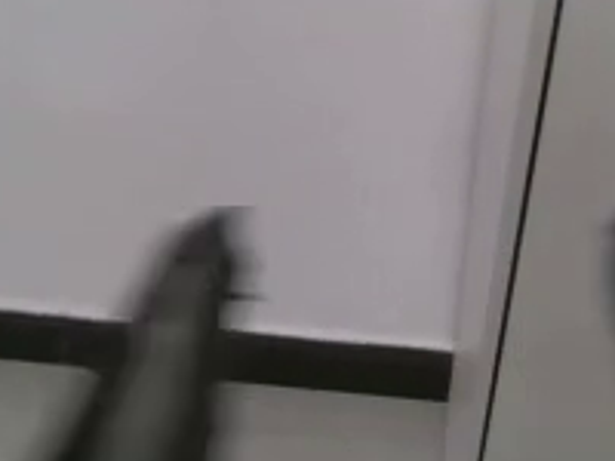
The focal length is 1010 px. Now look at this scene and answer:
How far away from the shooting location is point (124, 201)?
0.67 m

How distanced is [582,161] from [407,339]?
39.2 centimetres

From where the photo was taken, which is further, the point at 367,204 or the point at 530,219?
the point at 367,204

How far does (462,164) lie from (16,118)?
0.916 ft

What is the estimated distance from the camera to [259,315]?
72.7 centimetres

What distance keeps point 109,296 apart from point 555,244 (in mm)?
429

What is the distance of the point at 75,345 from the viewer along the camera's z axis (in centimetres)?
75.7

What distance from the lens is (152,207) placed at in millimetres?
670

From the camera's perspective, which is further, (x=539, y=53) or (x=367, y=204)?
(x=367, y=204)

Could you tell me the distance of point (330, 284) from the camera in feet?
2.29

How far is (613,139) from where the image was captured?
1.115ft

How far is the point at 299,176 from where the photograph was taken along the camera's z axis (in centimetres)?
63.7

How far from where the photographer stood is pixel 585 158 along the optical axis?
34.6 cm

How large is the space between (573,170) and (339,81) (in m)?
0.26

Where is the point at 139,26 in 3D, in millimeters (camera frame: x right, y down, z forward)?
(-95, -116, 582)

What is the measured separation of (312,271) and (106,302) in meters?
0.16

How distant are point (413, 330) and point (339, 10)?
258mm

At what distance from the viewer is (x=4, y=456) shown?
0.72 meters

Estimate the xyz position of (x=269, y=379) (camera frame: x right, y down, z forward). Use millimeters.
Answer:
(-29, 114, 756)

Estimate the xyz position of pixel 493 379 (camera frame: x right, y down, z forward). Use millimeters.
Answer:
(82, 65, 432)
